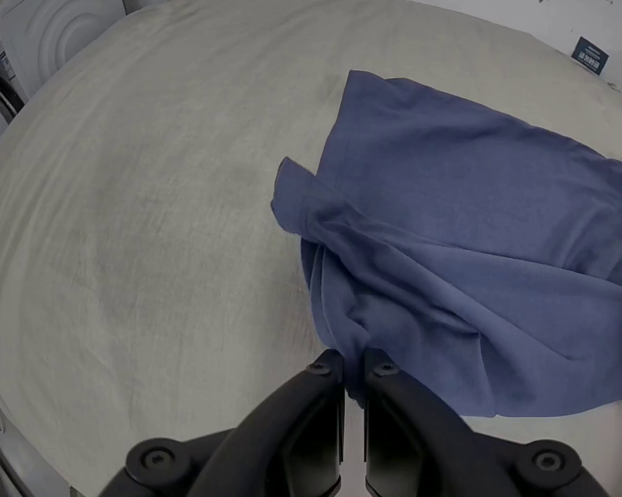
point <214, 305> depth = 0.17 metres
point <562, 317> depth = 0.14 metres
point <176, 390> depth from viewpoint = 0.15 metres
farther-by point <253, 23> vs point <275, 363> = 0.22 metres
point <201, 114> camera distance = 0.25 metres
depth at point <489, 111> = 0.23 metres
